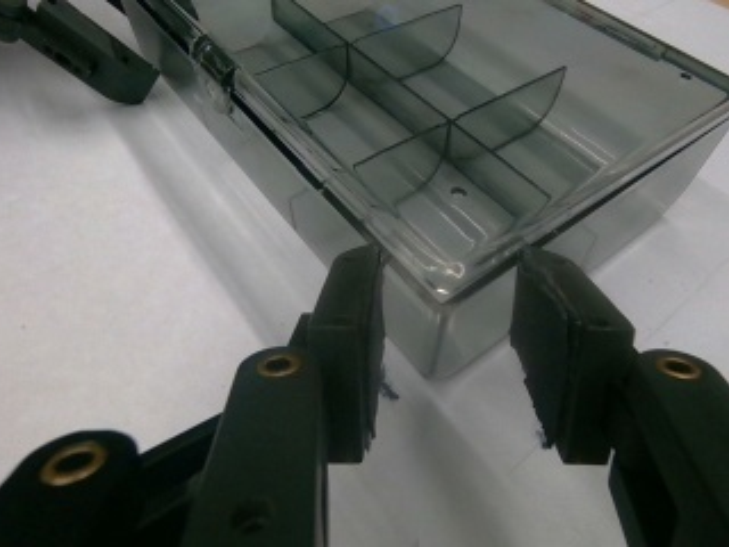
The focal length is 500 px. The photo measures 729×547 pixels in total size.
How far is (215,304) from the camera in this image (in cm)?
15.2

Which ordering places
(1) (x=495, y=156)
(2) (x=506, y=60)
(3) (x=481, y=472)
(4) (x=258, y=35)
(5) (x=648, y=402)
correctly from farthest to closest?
(4) (x=258, y=35) → (2) (x=506, y=60) → (1) (x=495, y=156) → (3) (x=481, y=472) → (5) (x=648, y=402)

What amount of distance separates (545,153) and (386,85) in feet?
0.222

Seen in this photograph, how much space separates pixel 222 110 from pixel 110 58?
2.75 inches

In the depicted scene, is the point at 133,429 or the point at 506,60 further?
the point at 506,60

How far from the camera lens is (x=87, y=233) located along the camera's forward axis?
0.170m

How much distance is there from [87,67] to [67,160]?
3.6 centimetres

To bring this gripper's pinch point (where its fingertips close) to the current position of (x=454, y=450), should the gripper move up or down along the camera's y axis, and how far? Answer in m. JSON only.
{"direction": "down", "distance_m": 0.038}

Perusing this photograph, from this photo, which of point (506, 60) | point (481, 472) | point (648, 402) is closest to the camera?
point (648, 402)

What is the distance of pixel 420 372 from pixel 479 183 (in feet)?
0.253

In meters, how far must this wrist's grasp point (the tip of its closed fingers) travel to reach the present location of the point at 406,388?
0.035

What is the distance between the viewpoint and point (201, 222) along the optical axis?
17.2cm

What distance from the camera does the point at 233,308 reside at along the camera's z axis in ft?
0.496

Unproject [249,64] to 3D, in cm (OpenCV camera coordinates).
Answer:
(-5.0, -9.3, 22.5)

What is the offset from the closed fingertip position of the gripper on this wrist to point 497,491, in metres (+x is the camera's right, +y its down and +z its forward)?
(0.013, 0.047, 0.007)

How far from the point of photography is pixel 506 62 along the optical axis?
206mm

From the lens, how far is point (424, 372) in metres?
0.129

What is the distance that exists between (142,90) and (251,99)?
0.315 feet

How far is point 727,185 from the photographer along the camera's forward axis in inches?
7.09

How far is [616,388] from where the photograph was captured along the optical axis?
0.069 meters

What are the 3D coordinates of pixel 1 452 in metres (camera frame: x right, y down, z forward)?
(-0.088, 0.044, 0.128)

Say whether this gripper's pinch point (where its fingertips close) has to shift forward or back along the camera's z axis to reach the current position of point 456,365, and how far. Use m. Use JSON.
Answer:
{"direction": "forward", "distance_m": 0.018}

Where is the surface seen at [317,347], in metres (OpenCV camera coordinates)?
(-0.006, 0.011, 0.072)

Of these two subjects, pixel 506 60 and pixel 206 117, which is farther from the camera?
pixel 506 60

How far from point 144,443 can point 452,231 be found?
0.108 meters

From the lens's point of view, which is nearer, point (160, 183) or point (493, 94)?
point (160, 183)

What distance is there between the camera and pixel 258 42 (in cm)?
23.5
